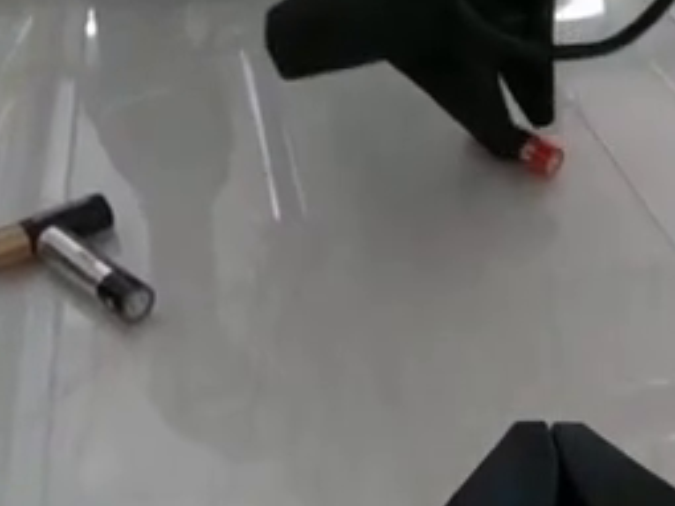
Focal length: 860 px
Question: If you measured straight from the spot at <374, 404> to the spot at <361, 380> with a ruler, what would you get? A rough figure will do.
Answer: That's roughly 1 cm.

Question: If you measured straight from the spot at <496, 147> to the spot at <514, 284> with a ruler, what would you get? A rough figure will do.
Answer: That's roughly 8 cm.

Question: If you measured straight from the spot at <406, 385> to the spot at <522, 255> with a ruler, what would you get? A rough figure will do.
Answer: That's roughly 9 cm.

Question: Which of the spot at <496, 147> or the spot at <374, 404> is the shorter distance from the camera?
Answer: The spot at <374, 404> is nearer.

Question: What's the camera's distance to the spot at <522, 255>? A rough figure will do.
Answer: The depth is 34 cm.

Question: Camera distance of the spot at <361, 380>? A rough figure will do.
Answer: 29 cm, roughly.

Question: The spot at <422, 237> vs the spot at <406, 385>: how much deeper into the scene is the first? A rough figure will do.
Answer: 6 cm farther.

